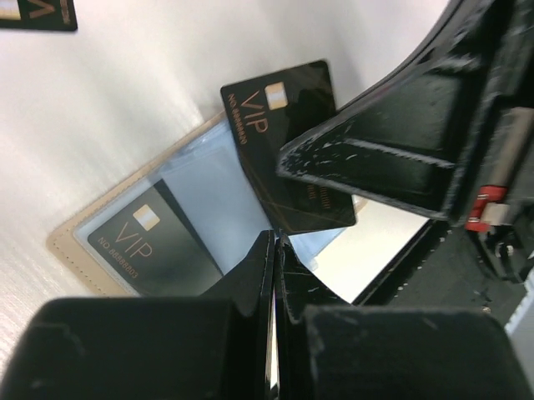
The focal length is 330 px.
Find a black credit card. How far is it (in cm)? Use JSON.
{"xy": [148, 242], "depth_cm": 16.4}
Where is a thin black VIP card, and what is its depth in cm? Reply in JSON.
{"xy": [273, 107], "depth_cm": 16.0}
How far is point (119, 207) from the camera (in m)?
0.159
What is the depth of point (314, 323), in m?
0.033
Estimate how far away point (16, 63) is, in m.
0.142
